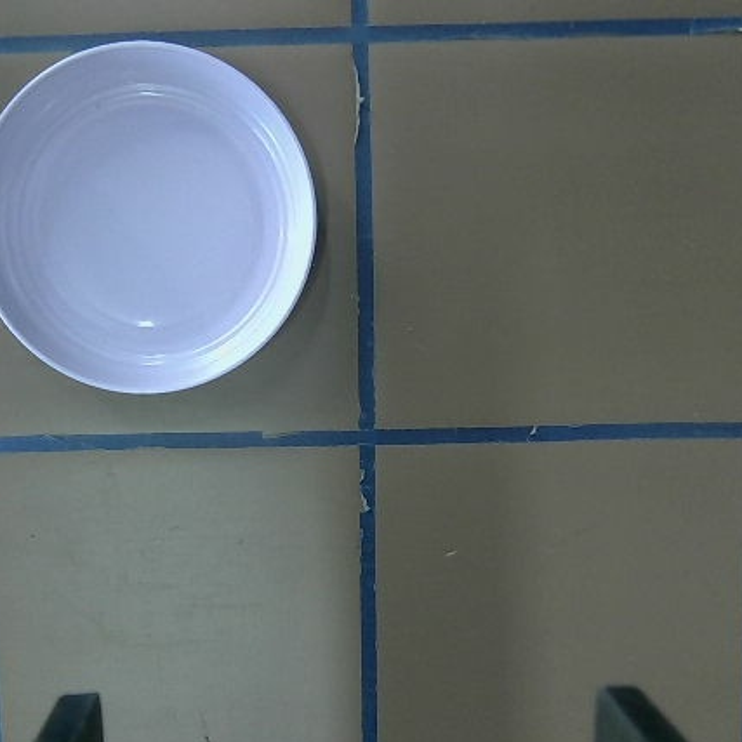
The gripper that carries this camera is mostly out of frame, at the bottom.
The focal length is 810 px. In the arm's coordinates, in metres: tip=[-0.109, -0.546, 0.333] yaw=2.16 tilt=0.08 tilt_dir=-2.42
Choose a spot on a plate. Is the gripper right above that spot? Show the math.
Plate: pixel (143, 195)
Spot straight below the gripper: (311, 491)
Gap right in the picture ≈ -0.099 m
Gap up in the picture ≈ 0.184 m
Picture right, in the arm's axes = (cos(yaw), sin(yaw)) = (cos(2.16), sin(2.16)) = (-0.556, 0.831)
Picture up, in the arm's axes = (-sin(yaw), cos(yaw)) = (-0.831, -0.556)
Move = gap right · picture right + gap up · picture up = -0.099 · (-0.556, 0.831) + 0.184 · (-0.831, -0.556) = (-0.098, -0.185) m
Goal = tip + move = (-0.109, -0.546) + (-0.098, -0.185) = (-0.207, -0.731) m
Distance to move = √((-0.098)² + (-0.185)²) = 0.209 m
Lined up (within 0.02 m)? 0.209 ≥ 0.02, so no
